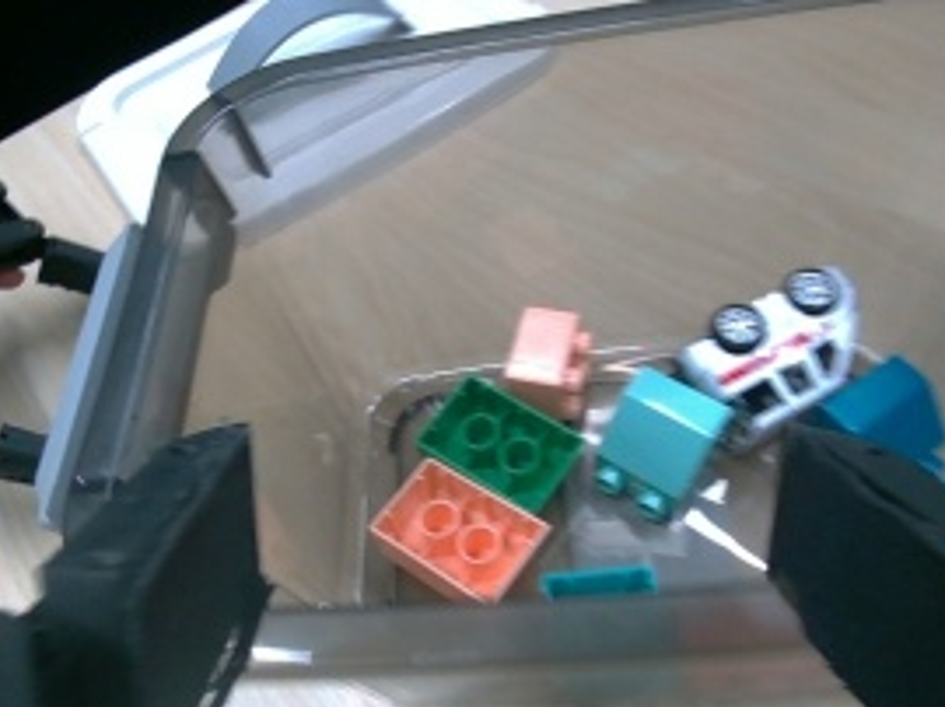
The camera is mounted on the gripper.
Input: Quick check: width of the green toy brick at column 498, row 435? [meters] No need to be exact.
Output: 0.03 m
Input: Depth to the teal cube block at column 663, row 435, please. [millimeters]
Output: 237 mm
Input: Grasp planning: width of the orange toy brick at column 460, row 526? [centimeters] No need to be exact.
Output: 3 cm
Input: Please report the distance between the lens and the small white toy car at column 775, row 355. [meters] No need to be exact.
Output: 0.23 m
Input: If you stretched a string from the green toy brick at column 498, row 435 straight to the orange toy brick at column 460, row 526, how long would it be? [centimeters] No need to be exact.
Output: 3 cm
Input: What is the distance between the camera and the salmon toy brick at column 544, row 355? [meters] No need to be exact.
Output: 0.26 m
